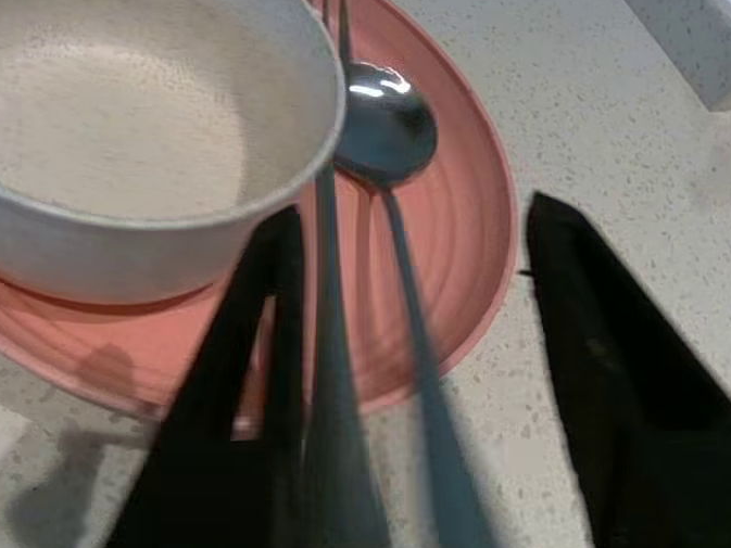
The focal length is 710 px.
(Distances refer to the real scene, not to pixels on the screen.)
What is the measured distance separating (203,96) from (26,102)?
55 mm

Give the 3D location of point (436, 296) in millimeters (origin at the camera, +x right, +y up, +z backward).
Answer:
(23, -7, -233)

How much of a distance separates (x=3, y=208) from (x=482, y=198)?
159 mm

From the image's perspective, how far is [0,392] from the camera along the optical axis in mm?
179

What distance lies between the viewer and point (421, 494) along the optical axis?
21.0 cm

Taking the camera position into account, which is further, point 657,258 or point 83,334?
point 657,258

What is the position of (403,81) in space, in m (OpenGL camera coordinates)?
(0.014, 0.073, -0.267)

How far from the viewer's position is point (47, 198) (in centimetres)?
19.9

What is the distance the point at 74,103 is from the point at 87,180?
28 millimetres

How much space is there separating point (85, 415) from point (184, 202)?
69mm

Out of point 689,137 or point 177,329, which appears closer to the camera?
point 177,329

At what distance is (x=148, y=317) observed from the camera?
0.645ft

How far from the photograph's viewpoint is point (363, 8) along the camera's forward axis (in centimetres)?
27.7

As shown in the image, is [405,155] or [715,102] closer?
[405,155]

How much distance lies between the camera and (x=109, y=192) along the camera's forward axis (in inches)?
8.17

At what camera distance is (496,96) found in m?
0.317

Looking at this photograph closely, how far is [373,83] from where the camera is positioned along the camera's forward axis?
26.3 centimetres

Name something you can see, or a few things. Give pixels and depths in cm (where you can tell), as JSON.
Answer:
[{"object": "cream-white bowl", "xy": [87, 99], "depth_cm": 21.8}, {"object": "slim silver metal fork", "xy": [323, 304]}, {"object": "flat pink plate", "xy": [456, 208], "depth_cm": 25.3}]
